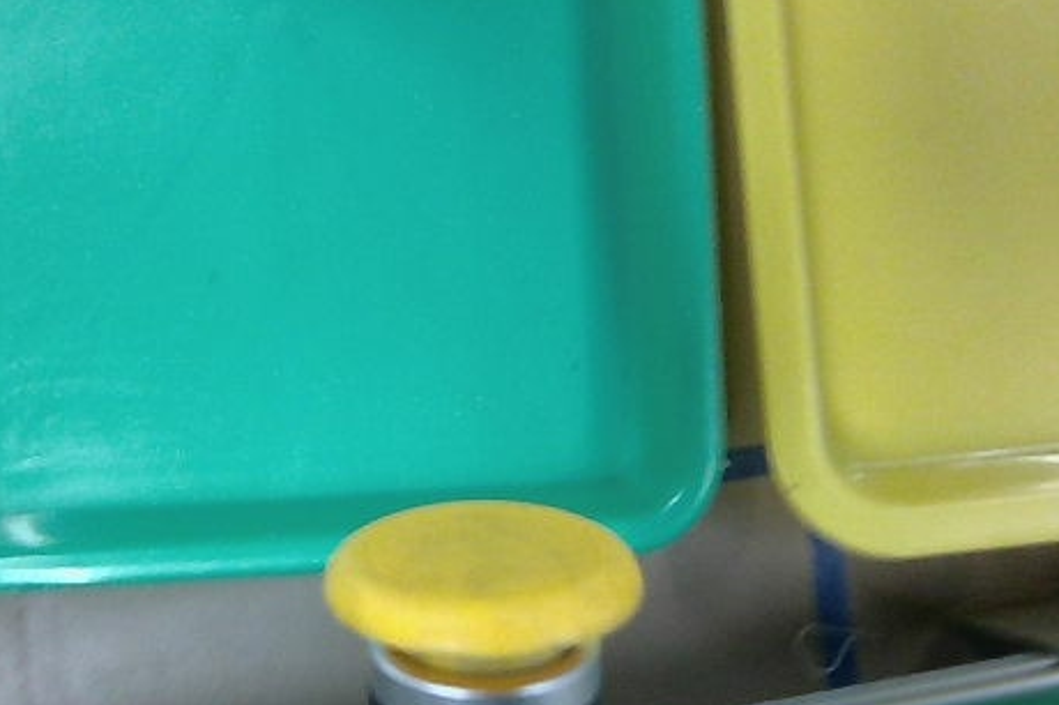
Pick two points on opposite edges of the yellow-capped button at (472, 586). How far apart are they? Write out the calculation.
Real span ≈ 4.0 cm
Opposite edges: (328, 597), (640, 574)
Apparent span = √((640 - 328)² + (597 - 574)²) = 313 px
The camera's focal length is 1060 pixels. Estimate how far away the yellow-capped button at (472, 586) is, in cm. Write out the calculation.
Depth = focal length · real span / apparent span = 1060 · 4.0 / 313 = 13.5 cm
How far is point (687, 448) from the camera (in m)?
0.310
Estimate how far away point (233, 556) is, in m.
0.306
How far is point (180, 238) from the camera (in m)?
0.332
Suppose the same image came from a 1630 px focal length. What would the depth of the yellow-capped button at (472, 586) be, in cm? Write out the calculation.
Depth = focal length · real span / apparent span = 1630 · 4.0 / 313 = 20.8 cm
